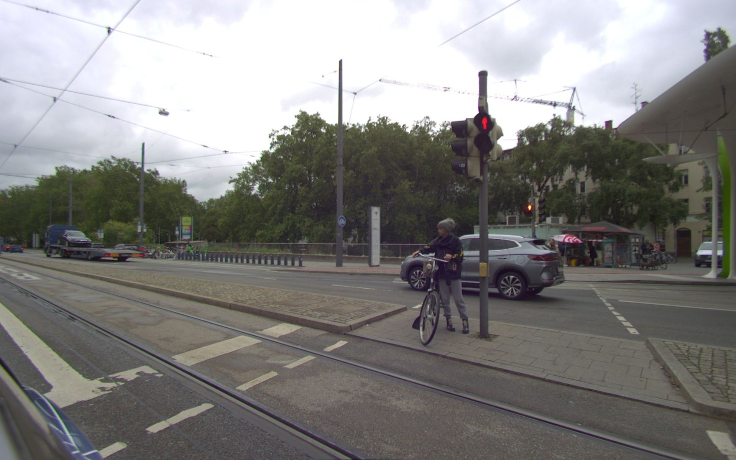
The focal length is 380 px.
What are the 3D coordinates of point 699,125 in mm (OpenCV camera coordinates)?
(14078, -4188, 15968)

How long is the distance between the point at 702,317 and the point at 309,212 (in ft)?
179

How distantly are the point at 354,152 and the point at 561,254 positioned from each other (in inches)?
1986

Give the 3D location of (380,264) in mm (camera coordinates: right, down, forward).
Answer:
(1046, 1996, 21981)

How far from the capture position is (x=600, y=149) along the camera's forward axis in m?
41.7

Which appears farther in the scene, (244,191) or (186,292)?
(244,191)

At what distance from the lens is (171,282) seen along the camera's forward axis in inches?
448

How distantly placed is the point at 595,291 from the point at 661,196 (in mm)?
37141

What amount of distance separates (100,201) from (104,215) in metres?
3.13

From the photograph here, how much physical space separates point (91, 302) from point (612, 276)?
17777 millimetres

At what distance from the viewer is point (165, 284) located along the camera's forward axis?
11.0 meters

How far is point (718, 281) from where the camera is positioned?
14270mm

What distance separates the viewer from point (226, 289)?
9.88 m

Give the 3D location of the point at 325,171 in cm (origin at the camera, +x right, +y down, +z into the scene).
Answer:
(-584, -874, 6006)

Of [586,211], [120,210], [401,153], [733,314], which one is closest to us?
[733,314]

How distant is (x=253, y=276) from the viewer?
50.5ft

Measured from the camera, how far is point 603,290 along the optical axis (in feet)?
38.1

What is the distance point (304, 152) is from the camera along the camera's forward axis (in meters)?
73.8

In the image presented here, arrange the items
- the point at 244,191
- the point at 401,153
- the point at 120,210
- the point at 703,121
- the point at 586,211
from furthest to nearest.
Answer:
the point at 120,210 → the point at 244,191 → the point at 401,153 → the point at 586,211 → the point at 703,121

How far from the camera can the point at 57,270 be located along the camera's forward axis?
61.2ft

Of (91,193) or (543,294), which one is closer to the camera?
(543,294)

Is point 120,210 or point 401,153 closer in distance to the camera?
point 401,153

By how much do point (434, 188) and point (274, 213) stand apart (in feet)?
97.4
